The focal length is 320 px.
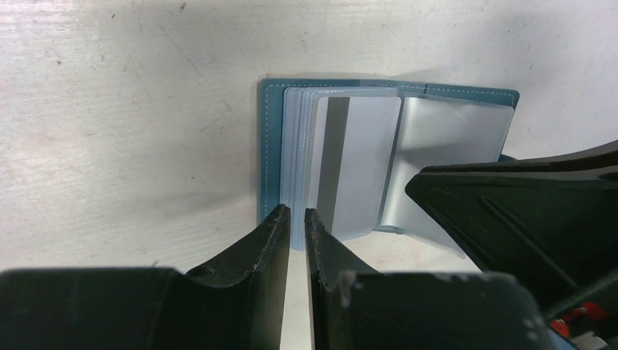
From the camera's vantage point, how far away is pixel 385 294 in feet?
0.10

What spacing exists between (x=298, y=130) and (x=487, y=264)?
11.3 centimetres

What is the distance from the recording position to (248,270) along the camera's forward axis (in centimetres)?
7.6

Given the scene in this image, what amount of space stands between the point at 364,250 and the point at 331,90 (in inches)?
5.17

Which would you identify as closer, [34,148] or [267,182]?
[34,148]

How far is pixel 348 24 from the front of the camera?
16.4cm

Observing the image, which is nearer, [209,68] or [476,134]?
[209,68]

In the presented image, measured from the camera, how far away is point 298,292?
23.0 centimetres

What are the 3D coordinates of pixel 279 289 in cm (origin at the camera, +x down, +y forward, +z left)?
(4.1, 11.7, 1.0)

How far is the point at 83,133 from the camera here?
13.4cm

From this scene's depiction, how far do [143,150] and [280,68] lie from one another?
0.251 ft

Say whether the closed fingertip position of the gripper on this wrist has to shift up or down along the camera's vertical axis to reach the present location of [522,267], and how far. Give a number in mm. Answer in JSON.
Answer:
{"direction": "down", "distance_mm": 23}

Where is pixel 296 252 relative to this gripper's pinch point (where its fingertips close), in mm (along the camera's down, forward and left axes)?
(33, 63, 2)

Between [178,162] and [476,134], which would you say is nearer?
[178,162]

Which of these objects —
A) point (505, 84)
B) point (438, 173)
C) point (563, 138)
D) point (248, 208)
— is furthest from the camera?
point (563, 138)

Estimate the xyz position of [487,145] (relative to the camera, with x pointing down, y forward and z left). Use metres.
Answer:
(-0.020, 0.188, -0.108)

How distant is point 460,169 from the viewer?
0.16 m

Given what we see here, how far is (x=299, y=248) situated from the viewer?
0.645 ft

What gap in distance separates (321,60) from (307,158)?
0.05 m

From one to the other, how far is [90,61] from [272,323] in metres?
0.12

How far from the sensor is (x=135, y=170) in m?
0.15

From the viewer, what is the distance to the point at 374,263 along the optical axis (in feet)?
0.83

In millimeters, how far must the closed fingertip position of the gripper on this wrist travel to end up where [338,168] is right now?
45

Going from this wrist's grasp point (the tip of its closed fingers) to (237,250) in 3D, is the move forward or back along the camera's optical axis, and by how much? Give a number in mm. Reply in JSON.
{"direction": "back", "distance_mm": 58}

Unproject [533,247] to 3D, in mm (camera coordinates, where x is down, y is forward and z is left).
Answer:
(30, 137, -99)

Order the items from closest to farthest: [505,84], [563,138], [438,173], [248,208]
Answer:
[438,173], [248,208], [505,84], [563,138]

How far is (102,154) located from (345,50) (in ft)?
0.43
